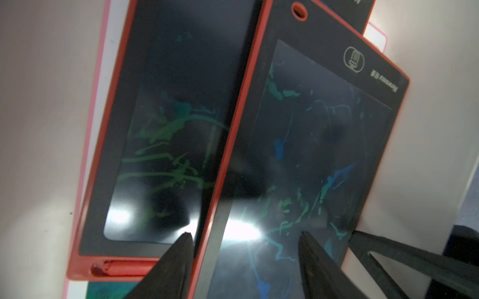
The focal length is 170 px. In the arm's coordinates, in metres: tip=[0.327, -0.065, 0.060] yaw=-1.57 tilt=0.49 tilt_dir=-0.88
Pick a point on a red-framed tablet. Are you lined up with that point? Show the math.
Red-framed tablet: pixel (323, 89)
Where the gripper would land: (230, 222)
Error right in the picture ≈ 0.065 m
Error up in the picture ≈ 0.083 m
Picture right, in the arm's axes = (cos(yaw), sin(yaw)) = (cos(-1.57), sin(-1.57)) = (0.001, -1.000)
Picture up, in the arm's axes = (-sin(yaw), cos(yaw)) = (1.000, 0.001)
Move = error right · picture right + error up · picture up = 0.065 · (0.001, -1.000) + 0.083 · (1.000, 0.001) = (0.083, -0.065) m
New position = tip + move = (0.327, -0.065) + (0.083, -0.065) = (0.410, -0.130) m
Distance to move = √(0.083² + (-0.065)²) = 0.105 m
Lined up (within 0.02 m)? 0.105 ≥ 0.02, so no
